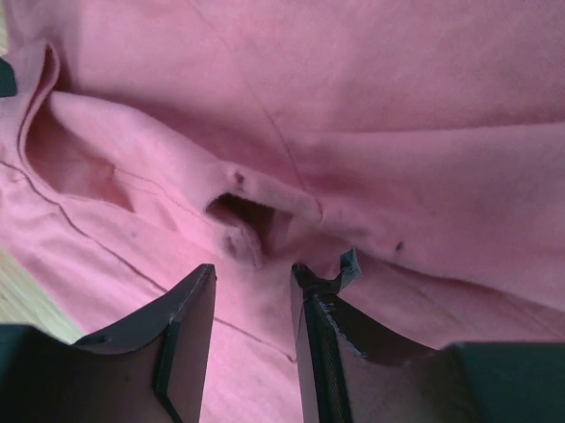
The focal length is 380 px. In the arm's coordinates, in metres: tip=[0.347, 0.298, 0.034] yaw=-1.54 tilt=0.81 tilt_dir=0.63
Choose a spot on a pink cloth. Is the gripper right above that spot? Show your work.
Pink cloth: at (251, 138)
Going straight down, the gripper lands at: (261, 270)
Offset right in the image ≈ -0.006 m
Offset up in the image ≈ 0.053 m
Image right, in the arm's axes = (cos(yaw), sin(yaw)) = (cos(-1.54), sin(-1.54)) = (0.031, -1.000)
Image up, in the arm's axes = (-sin(yaw), cos(yaw)) = (1.000, 0.031)
Move = offset right · image right + offset up · image up = -0.006 · (0.031, -1.000) + 0.053 · (1.000, 0.031) = (0.053, 0.008) m
New position = tip + move = (0.347, 0.298) + (0.053, 0.008) = (0.400, 0.306) m
Length of the move = √(0.053² + 0.008²) = 0.054 m
Lined up (within 0.02 m)? 0.054 ≥ 0.02, so no
